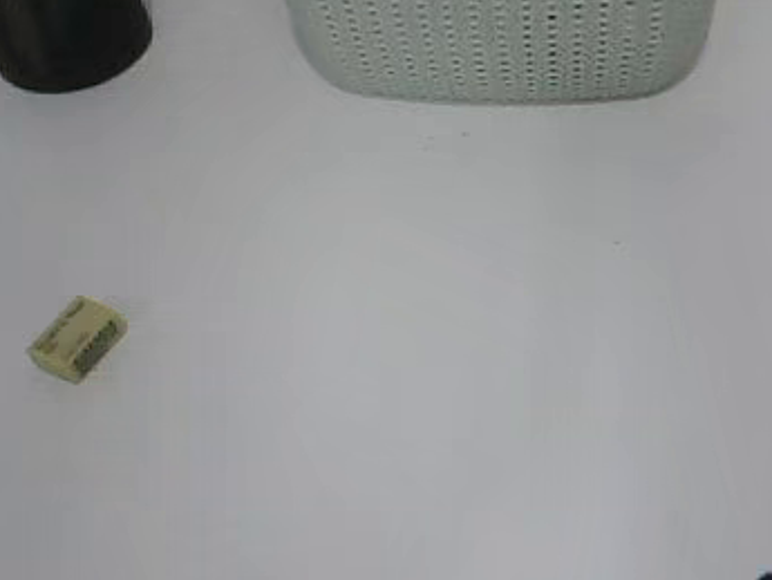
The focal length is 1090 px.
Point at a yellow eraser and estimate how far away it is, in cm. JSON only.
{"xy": [88, 328], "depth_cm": 42.2}
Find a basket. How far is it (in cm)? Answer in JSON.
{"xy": [401, 16], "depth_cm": 46.1}
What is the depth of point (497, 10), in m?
0.449
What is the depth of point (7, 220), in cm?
47.6
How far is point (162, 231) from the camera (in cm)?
46.5
